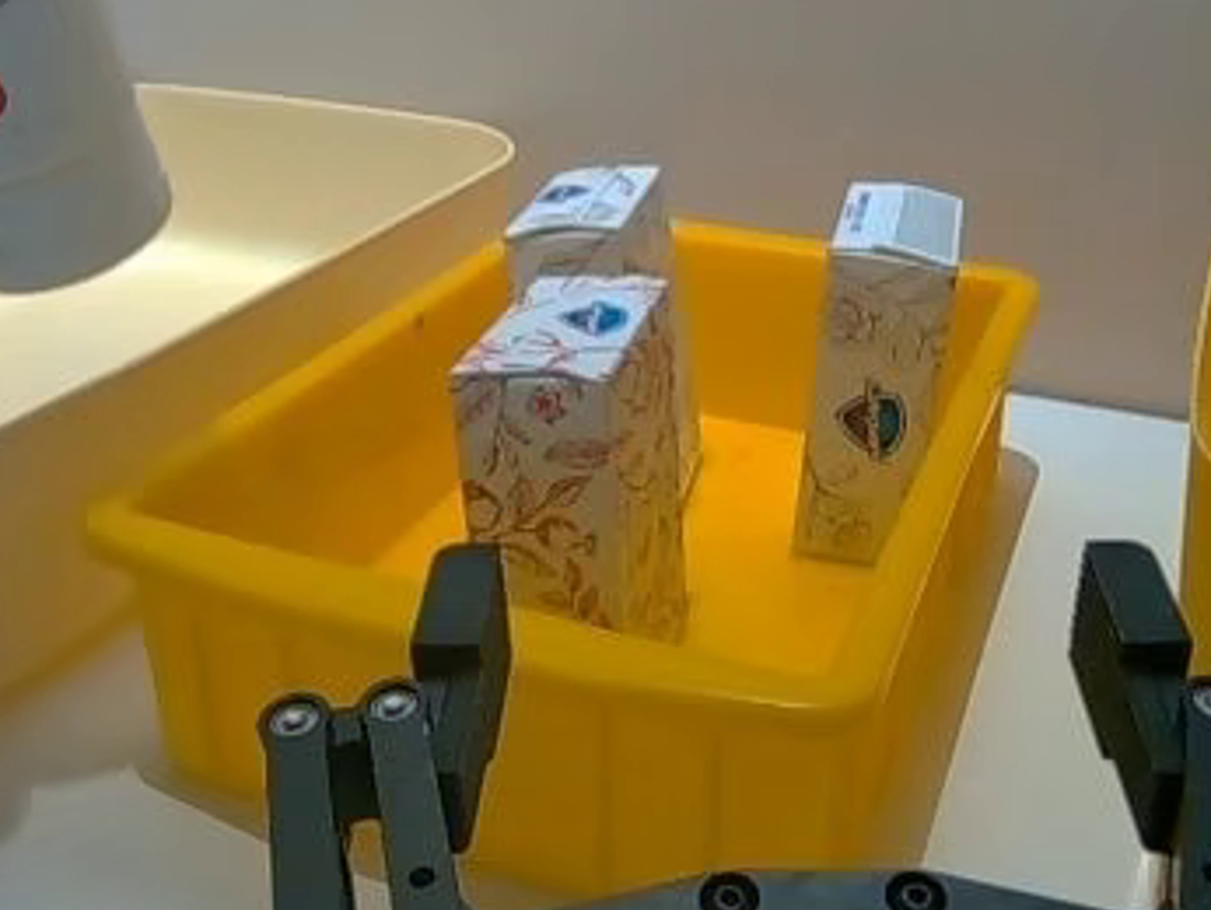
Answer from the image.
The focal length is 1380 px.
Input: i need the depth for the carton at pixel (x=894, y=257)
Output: About 371 mm from the camera.
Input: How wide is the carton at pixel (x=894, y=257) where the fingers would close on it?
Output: The carton at pixel (x=894, y=257): about 34 mm.
